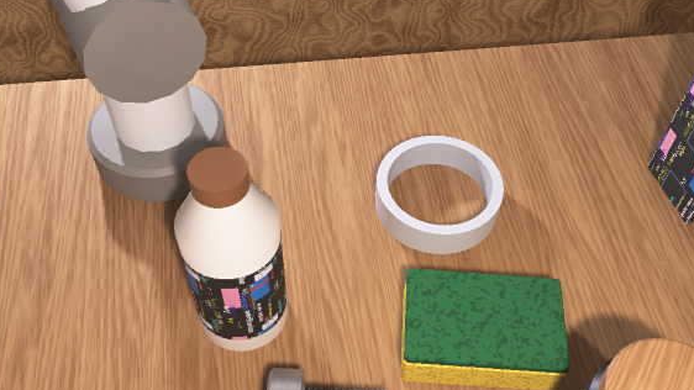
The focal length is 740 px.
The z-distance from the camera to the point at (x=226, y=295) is 42 centimetres.
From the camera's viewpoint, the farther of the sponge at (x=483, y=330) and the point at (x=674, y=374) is the sponge at (x=483, y=330).
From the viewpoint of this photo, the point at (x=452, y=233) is 50 centimetres away.
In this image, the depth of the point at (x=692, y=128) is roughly 51 centimetres.
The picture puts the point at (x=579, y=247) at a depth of 52 centimetres.
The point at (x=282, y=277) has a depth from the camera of 44 centimetres.
